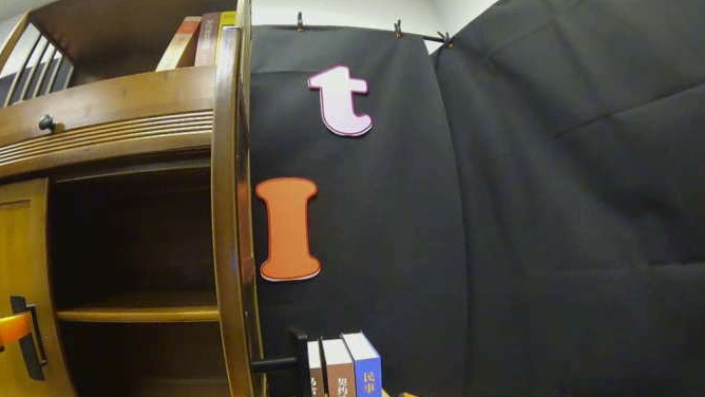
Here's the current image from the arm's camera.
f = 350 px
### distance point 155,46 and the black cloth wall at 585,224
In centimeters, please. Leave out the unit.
130.2

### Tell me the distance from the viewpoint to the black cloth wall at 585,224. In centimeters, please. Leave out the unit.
68.1

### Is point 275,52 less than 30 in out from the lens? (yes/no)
No.

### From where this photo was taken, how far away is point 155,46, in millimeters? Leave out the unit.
816

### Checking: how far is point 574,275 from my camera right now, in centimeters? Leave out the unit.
68.3

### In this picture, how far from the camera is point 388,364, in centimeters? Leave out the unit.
91.8

